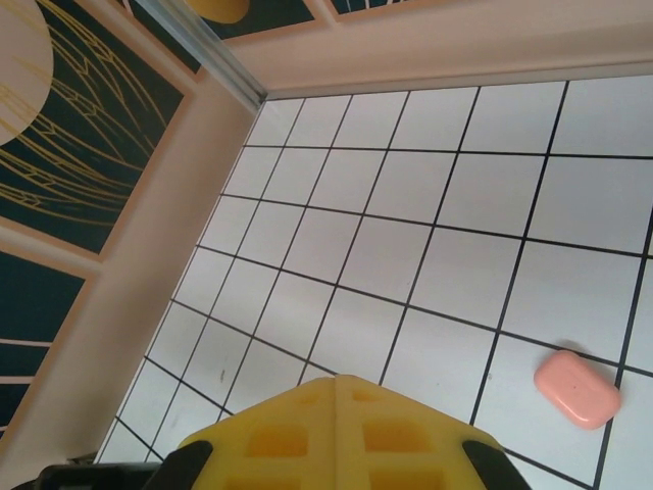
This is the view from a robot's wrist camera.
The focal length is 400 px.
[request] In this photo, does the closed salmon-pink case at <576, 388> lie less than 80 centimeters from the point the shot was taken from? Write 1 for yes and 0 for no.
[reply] 1
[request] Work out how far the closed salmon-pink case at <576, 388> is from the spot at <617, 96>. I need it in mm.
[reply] around 306 millimeters
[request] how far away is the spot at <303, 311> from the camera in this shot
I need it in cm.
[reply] around 52.4 centimeters
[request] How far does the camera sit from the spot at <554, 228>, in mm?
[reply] around 402 millimeters
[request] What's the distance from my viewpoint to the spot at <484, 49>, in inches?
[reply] around 19.8 inches
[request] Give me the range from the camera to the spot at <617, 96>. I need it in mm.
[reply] around 418 millimeters
